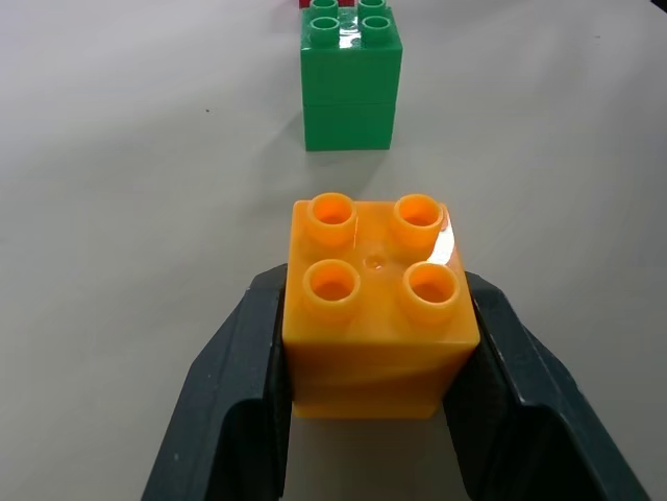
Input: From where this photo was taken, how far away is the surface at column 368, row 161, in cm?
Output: approx. 16 cm
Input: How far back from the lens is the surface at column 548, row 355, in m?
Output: approx. 0.06 m
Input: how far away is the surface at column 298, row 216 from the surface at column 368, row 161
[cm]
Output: approx. 8 cm
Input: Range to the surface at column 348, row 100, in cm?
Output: approx. 14 cm
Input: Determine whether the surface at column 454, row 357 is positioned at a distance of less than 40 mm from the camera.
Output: no
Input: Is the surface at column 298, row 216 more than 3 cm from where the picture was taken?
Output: yes
